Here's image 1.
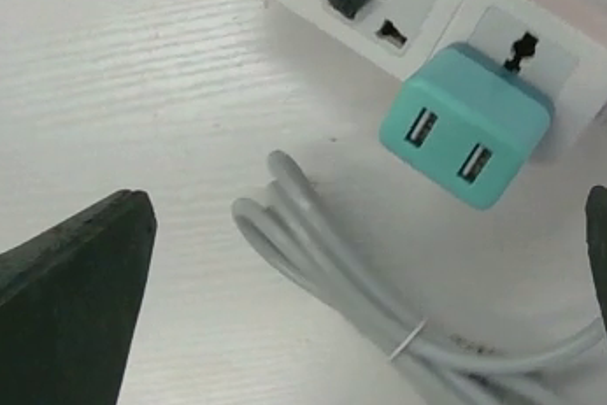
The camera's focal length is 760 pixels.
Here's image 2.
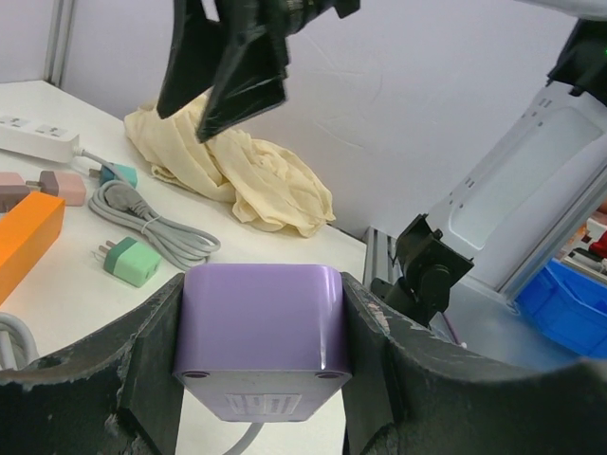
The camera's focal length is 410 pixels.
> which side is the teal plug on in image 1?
right
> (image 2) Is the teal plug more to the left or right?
left
